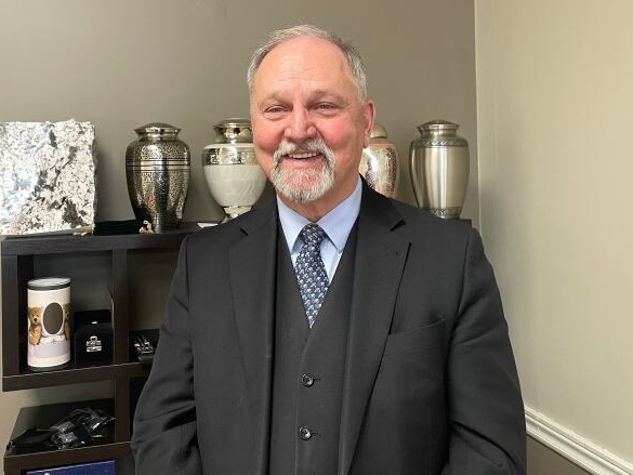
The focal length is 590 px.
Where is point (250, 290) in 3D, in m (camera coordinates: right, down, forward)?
(-0.13, 0.11, 1.18)

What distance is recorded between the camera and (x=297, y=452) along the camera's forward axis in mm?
1076

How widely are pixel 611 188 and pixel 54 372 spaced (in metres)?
1.46

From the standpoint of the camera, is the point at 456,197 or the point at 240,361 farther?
the point at 456,197

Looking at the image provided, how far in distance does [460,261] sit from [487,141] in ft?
3.32

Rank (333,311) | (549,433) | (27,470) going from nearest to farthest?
(333,311)
(27,470)
(549,433)

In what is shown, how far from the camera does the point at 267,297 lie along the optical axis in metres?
1.16

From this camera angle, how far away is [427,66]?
2.06m

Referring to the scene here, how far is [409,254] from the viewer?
3.90 feet

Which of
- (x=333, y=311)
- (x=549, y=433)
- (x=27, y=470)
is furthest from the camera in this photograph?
(x=549, y=433)

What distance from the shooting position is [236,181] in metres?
1.61

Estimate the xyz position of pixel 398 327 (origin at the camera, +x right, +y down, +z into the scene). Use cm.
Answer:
(15, 17, 113)

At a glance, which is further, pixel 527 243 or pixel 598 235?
pixel 527 243

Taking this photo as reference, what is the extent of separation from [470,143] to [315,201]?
1.08 meters

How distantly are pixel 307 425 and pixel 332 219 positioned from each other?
1.35 feet

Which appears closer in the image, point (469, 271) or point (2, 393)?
point (469, 271)

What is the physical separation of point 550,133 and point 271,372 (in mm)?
1119

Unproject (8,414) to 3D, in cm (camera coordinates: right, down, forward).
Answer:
(-90, 52, 168)

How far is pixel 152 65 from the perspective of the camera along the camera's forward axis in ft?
5.79

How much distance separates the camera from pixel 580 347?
1.64 m

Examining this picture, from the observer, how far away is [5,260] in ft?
4.61

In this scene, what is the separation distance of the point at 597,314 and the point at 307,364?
88cm

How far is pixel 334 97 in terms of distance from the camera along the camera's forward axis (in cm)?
118
